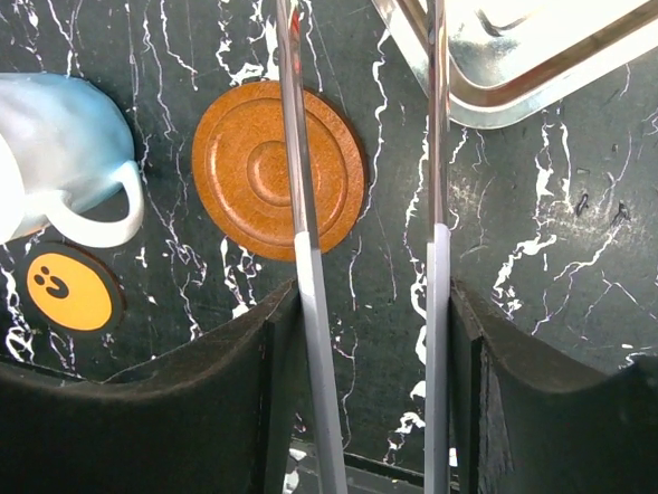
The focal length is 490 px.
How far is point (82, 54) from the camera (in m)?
0.300
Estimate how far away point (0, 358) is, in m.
0.422
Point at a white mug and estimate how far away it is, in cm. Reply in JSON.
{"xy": [29, 141], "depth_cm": 23.9}
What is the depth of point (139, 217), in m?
0.274
